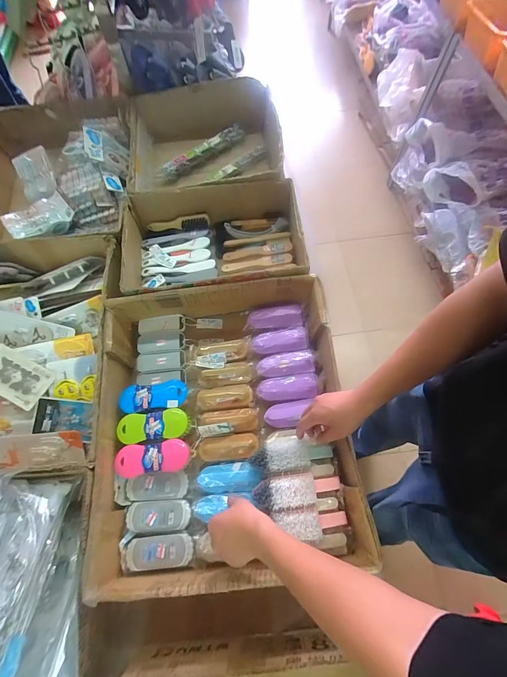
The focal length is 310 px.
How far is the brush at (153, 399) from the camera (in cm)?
70.4
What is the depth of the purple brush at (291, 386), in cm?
69.8
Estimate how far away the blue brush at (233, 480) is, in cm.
63.4
